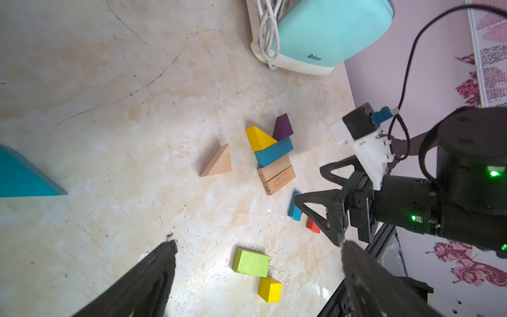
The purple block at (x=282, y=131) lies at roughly 35.1 centimeters from the camera.
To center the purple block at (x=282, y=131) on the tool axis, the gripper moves 5.5 centimeters right and 3.6 centimeters down.
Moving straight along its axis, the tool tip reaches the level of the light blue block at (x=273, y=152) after 23.9 centimeters.
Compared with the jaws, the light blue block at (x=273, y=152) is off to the right.
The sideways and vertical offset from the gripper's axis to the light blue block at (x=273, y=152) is 3.6 centimeters right and 6.6 centimeters down.
